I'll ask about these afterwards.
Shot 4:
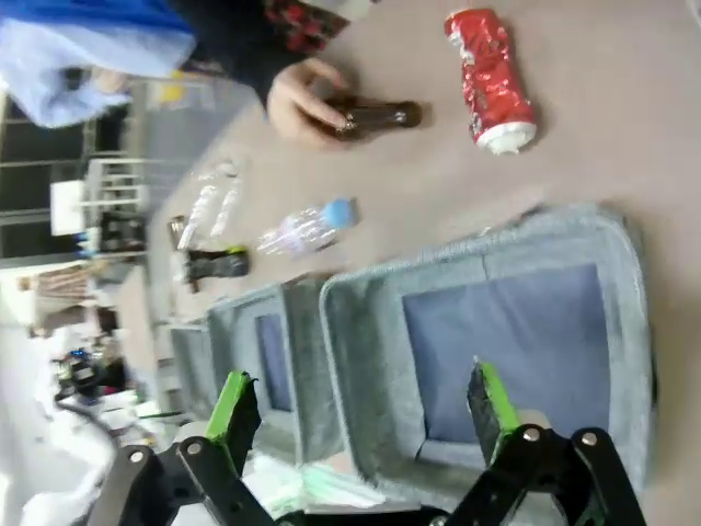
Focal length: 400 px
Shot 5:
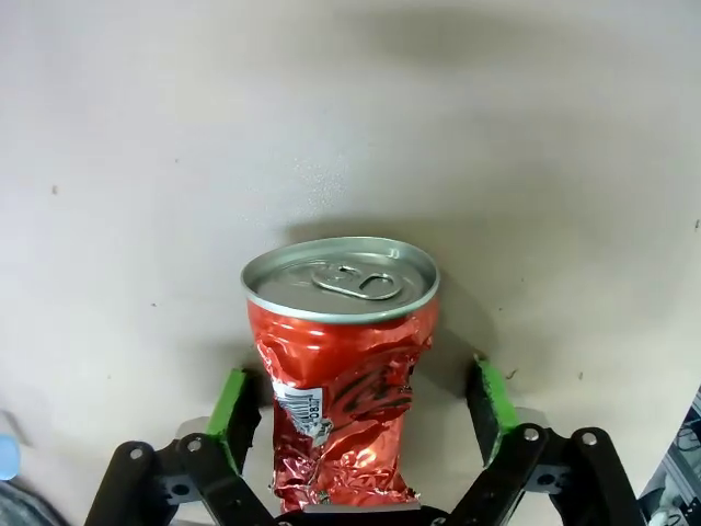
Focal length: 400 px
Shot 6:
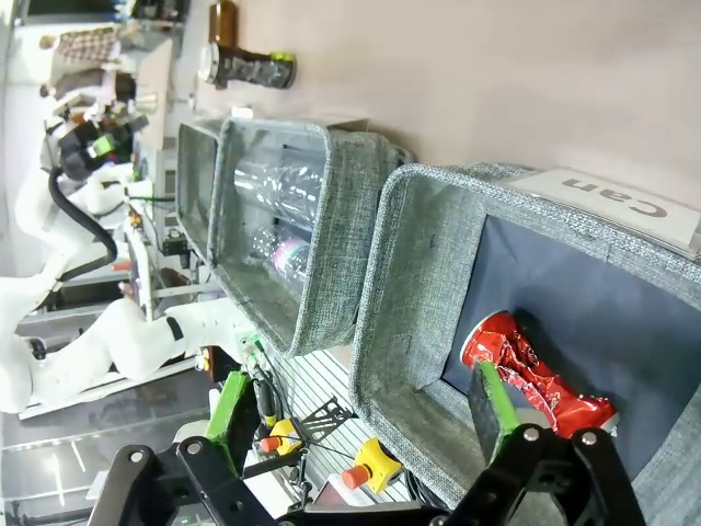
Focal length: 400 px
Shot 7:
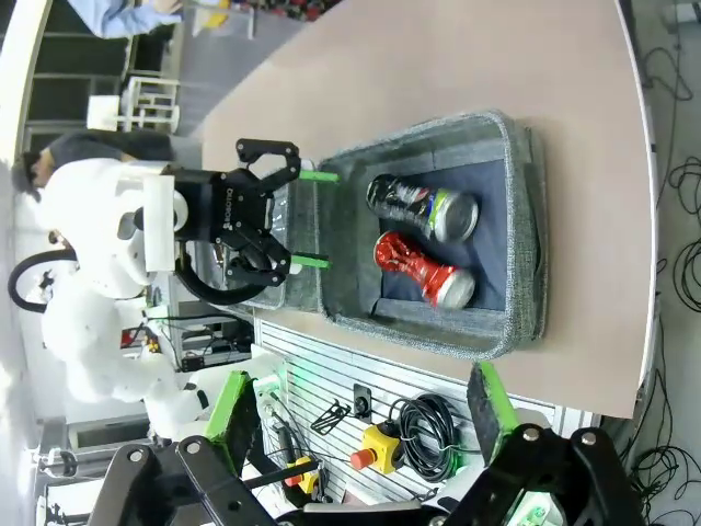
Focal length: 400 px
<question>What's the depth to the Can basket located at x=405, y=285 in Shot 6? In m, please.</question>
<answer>0.33 m.</answer>
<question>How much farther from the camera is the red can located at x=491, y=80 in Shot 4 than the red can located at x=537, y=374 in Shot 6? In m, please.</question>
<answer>0.04 m.</answer>
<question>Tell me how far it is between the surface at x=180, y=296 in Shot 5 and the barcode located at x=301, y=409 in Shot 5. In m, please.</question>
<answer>0.07 m.</answer>
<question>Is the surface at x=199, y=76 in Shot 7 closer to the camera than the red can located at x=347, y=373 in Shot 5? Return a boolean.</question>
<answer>False</answer>
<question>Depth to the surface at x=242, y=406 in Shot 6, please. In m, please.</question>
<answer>0.12 m.</answer>
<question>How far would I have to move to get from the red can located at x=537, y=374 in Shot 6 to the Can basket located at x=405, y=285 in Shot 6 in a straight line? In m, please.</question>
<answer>0.13 m.</answer>
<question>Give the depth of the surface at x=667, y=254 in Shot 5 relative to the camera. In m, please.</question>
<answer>0.13 m.</answer>
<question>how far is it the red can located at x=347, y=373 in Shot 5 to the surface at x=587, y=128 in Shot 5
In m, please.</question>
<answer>0.11 m.</answer>
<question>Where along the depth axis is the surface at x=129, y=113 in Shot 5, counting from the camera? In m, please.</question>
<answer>0.12 m.</answer>
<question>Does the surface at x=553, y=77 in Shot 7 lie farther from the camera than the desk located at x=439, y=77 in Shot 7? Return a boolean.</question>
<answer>False</answer>
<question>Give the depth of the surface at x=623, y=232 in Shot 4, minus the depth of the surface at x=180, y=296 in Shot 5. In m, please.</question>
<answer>0.04 m.</answer>
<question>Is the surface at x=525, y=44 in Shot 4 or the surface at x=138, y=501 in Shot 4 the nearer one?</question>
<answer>The surface at x=138, y=501 in Shot 4.</answer>
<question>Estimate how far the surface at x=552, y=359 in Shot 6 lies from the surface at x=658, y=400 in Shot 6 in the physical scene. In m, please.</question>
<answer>0.09 m.</answer>
